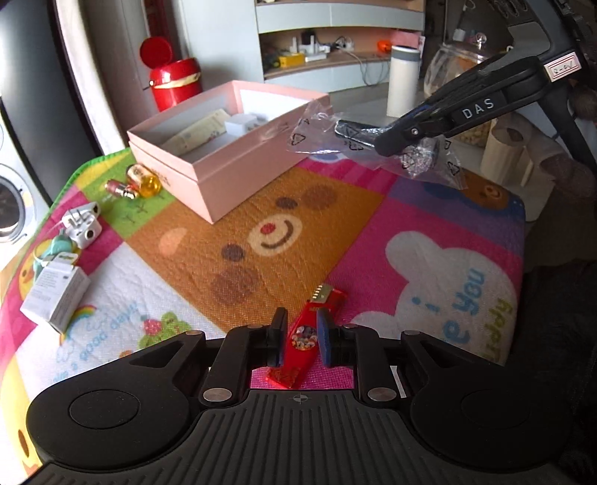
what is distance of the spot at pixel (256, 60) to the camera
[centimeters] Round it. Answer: I'd estimate 149 cm.
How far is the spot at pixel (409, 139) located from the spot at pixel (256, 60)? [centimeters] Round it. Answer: Roughly 177 cm in a straight line.
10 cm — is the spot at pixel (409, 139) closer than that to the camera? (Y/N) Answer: N
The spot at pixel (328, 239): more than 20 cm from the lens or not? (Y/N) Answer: Y
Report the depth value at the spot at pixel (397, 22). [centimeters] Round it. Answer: It's roughly 177 cm from the lens.
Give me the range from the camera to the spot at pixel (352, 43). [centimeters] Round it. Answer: Approximately 200 cm.
